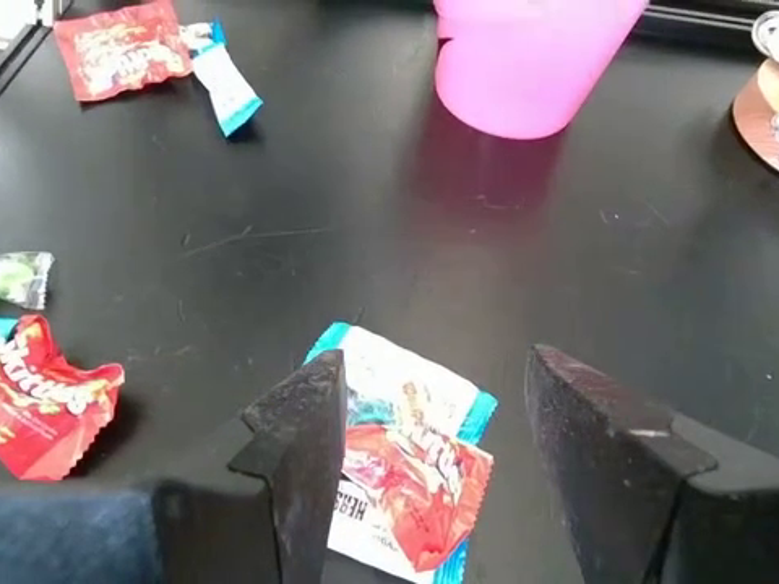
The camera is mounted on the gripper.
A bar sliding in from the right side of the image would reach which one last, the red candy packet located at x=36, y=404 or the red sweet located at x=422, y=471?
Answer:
the red candy packet
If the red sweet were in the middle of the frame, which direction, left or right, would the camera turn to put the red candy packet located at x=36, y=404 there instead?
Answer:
left
